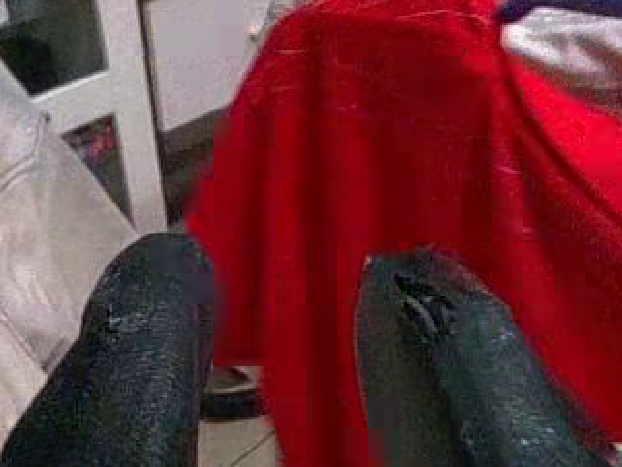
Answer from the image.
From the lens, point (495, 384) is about 6.9 cm away.
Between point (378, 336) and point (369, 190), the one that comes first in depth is point (378, 336).
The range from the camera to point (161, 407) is 6.6 cm.
